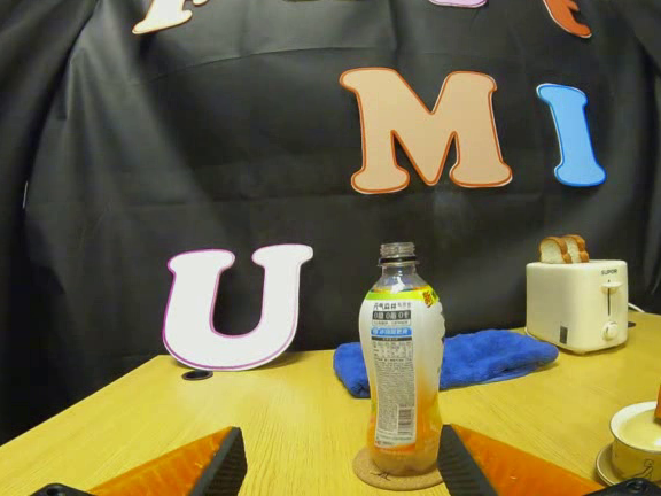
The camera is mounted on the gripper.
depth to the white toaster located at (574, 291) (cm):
45.0
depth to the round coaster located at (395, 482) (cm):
22.8
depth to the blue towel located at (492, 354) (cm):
45.1
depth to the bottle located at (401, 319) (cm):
21.4
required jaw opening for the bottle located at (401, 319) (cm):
4.9
